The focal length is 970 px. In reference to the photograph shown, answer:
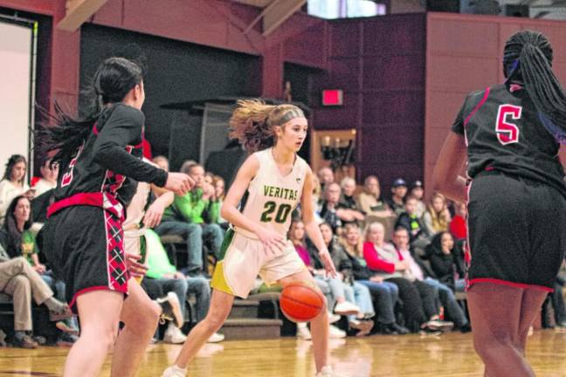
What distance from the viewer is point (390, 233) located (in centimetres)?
1298

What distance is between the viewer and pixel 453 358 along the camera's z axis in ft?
25.7

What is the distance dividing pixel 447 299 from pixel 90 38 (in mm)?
5939

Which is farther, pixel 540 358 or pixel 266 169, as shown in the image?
pixel 540 358

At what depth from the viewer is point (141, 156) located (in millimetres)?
3721

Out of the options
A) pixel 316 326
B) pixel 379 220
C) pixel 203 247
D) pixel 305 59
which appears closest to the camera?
pixel 316 326

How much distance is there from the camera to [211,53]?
14.9 m

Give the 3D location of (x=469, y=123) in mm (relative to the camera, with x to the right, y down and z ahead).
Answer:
(639, -223, 3311)

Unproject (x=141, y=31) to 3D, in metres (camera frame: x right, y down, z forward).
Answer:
(-1.98, -2.20, 13.58)

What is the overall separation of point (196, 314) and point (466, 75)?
8957 millimetres

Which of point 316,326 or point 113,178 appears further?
point 316,326

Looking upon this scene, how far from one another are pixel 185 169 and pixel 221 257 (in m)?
4.70

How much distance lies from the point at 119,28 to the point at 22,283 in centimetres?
609

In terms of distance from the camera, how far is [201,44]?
14.4m

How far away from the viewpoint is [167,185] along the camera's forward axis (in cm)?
348

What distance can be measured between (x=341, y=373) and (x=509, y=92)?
3.43 meters

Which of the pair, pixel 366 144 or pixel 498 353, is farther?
pixel 366 144

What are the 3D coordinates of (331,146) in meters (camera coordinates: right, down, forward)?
(0.84, -0.74, 16.83)

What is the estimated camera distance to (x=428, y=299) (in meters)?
11.2

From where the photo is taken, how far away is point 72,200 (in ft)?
11.7

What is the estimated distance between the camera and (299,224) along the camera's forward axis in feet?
33.2

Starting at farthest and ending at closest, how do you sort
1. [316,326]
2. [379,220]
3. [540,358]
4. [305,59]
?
[305,59], [379,220], [540,358], [316,326]

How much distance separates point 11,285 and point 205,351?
1.72m
